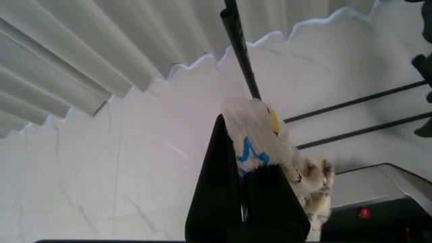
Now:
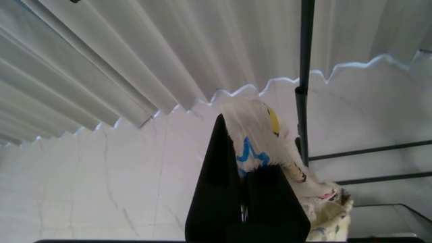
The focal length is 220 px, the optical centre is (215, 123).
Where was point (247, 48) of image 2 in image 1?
[194, 9]
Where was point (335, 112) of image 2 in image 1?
[298, 72]
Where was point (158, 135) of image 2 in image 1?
[113, 121]
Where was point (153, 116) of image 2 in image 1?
[107, 101]
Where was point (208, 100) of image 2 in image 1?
[165, 77]
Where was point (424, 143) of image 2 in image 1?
[388, 92]
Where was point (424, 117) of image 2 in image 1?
[387, 66]
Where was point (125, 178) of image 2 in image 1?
[80, 172]
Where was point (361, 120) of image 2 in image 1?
[325, 77]
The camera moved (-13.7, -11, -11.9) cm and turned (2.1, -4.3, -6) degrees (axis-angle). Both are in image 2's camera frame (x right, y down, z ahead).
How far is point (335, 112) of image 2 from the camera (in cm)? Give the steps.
In image 1: (298, 72)
Lens distortion: small
Without the rotation = (298, 72) rotated by (-2.1, 4.3, 6) degrees = (321, 89)
Parallax in y = 89 - 112 = -23 px
Pixels from centre = 89 - 123 = -34 px
Depth = (focal length · move down - pixels from centre · move ahead) / parallax = (220 · (-11) - (-34) · (-11.9)) / (-23) = (-2420 - 404.6) / (-23) = -2824.6 / (-23) = 122.8 cm
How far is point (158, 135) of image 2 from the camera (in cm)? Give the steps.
In image 1: (113, 121)
Lens distortion: small
Without the rotation = (113, 121) rotated by (-2.1, 4.3, 6) degrees = (133, 120)
Parallax in x = 133 - 158 = -25 px
Pixels from centre = 133 - 215 = -82 px
Depth = (focal length · move right - pixels from centre · move ahead) / parallax = (220 · (-13.7) - (-82) · (-11.9)) / (-25) = (-3014 - 975.8) / (-25) = -3989.8 / (-25) = 159.6 cm
